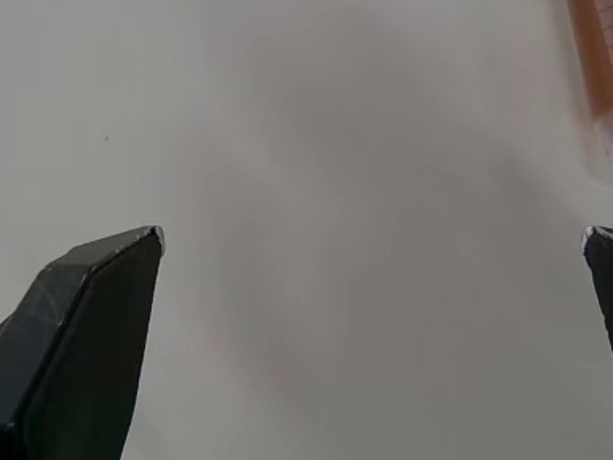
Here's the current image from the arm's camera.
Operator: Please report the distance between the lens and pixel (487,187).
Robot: It's 166 millimetres away.
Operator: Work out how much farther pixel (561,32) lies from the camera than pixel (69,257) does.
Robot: Close to 91 millimetres.
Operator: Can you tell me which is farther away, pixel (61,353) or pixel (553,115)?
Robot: Pixel (553,115) is the farther one.
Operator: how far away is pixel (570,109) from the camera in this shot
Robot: About 167 millimetres.
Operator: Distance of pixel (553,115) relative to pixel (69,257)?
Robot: Looks like 135 millimetres.
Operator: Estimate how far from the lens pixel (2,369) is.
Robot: Roughly 64 millimetres from the viewpoint.
